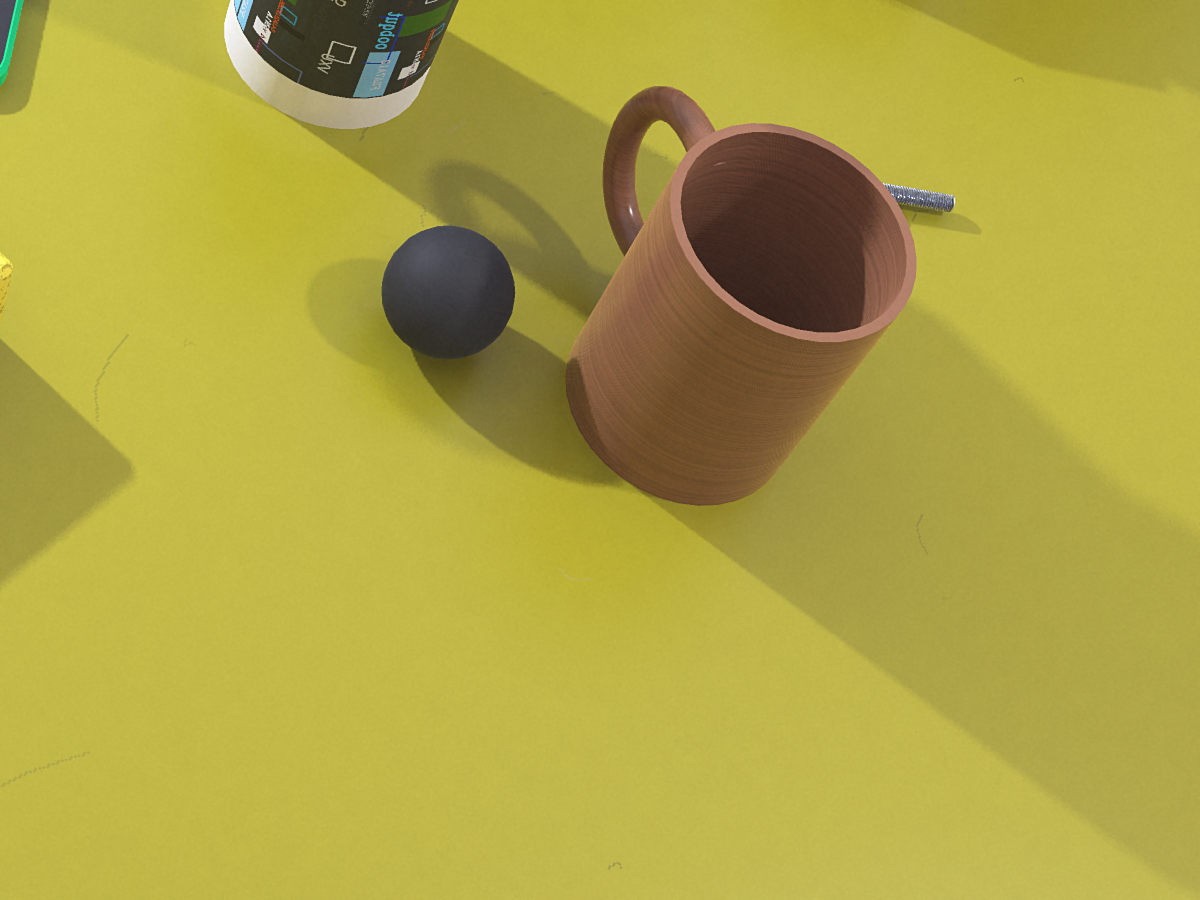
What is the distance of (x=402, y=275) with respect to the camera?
2.171 ft

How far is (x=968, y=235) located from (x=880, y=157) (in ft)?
0.129

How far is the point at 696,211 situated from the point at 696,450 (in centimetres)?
7.0

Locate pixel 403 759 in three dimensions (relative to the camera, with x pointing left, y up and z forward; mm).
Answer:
(51, -81, 617)

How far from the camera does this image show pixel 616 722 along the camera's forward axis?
2.113 feet

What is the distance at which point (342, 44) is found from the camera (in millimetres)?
686

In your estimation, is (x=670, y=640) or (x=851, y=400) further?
(x=851, y=400)

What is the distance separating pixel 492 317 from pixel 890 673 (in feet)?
0.507

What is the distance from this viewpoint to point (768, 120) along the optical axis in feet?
2.563

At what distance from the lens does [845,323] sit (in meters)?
0.680

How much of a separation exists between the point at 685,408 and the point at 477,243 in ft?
0.249

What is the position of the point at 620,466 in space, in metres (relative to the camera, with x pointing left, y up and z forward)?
(-0.006, -0.005, 0.684)

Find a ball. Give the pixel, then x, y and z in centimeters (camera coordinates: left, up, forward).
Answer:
(448,292), at (4.2, 4.4, 65.7)

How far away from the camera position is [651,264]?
0.638m

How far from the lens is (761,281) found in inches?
27.79

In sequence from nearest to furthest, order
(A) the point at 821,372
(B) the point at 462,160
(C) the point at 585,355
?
(A) the point at 821,372, (C) the point at 585,355, (B) the point at 462,160

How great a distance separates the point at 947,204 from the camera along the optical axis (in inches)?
30.71
